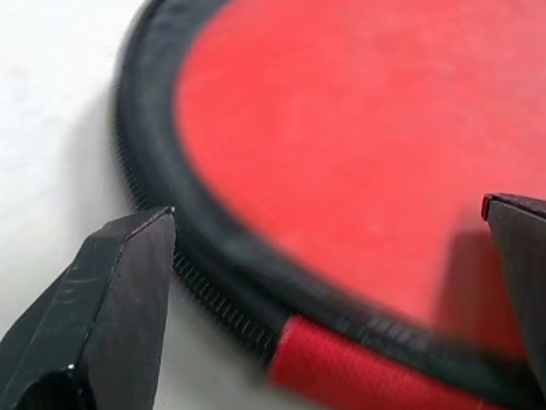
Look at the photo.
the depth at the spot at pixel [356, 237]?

It's roughly 4 in from the lens.

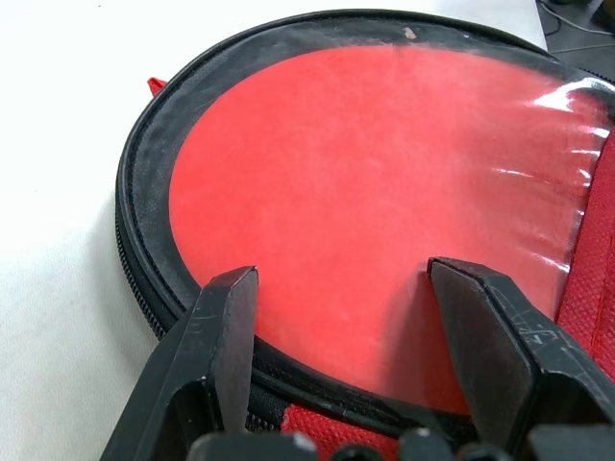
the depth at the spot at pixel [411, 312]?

It's roughly 4 in from the lens.

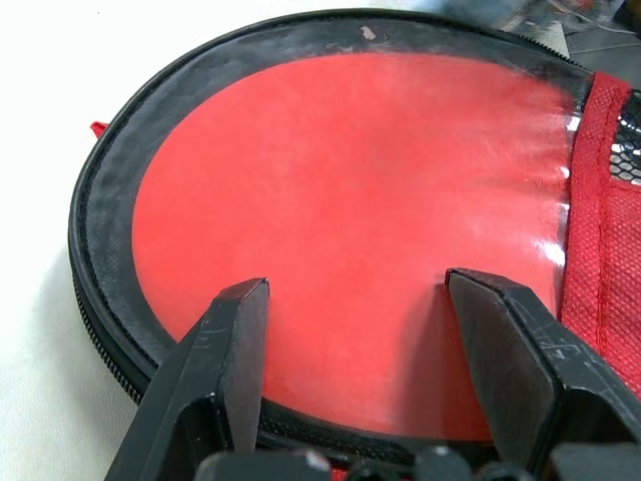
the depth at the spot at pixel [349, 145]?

It's roughly 6 in from the lens.

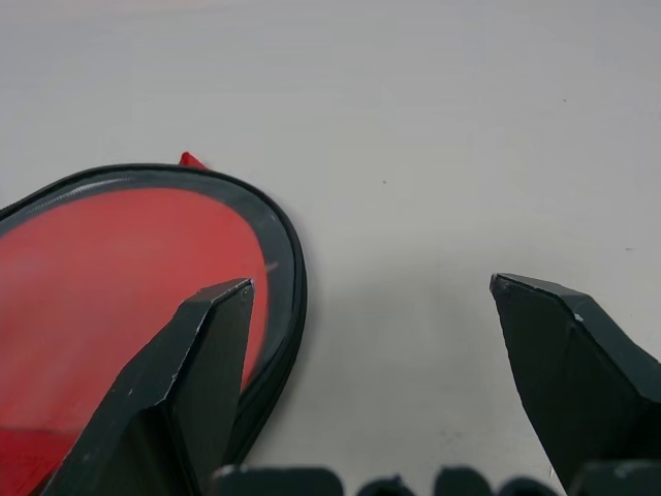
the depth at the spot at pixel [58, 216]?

It's roughly 8 in from the lens.

